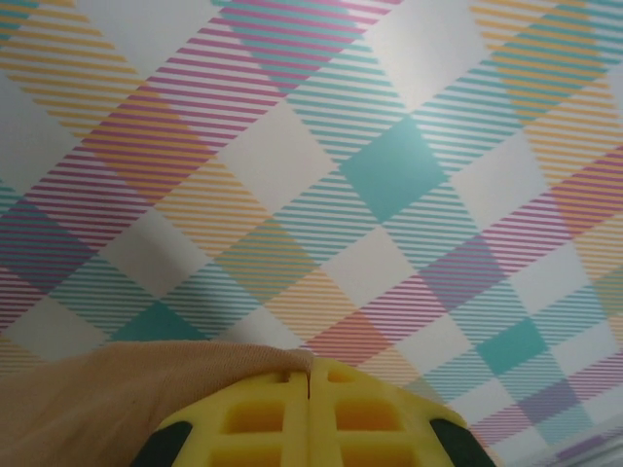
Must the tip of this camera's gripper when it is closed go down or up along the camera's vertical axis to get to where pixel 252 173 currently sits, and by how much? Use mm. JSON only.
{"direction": "up", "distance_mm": 97}

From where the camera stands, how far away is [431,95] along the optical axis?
0.366m

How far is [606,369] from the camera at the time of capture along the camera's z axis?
0.604 m

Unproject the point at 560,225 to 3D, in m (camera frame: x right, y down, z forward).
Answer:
(0.306, -0.012, 0.456)

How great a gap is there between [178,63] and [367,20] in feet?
0.551

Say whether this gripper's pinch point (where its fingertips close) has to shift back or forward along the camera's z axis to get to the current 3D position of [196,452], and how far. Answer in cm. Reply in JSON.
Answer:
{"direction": "back", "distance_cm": 3.7}

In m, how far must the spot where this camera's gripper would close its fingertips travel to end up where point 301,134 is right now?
0.309

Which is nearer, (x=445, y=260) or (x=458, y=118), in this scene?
(x=458, y=118)

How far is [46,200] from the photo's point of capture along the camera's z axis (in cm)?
37.9

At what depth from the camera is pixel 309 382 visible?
7.6 centimetres

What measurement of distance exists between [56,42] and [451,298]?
0.499 metres

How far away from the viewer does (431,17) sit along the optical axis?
1.088ft

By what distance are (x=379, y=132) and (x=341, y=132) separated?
0.126 ft

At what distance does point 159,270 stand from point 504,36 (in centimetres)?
42.2

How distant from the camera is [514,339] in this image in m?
0.549

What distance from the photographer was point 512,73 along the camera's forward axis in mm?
363

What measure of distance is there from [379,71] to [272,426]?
34.3cm

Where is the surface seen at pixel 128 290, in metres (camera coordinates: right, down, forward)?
(-0.205, 0.065, 0.441)

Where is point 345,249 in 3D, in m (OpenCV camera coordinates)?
(0.045, 0.017, 0.443)

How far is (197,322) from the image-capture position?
47.5cm

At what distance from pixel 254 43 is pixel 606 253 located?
0.496 meters

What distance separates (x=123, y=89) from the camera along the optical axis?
13.22 inches

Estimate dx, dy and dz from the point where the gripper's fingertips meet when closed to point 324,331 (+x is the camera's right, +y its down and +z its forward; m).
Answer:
(0.024, 0.092, 0.411)

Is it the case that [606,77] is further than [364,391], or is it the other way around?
[606,77]

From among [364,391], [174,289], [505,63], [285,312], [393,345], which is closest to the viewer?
[364,391]

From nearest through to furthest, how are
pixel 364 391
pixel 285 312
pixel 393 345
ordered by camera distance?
1. pixel 364 391
2. pixel 285 312
3. pixel 393 345

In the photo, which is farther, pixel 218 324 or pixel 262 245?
pixel 218 324
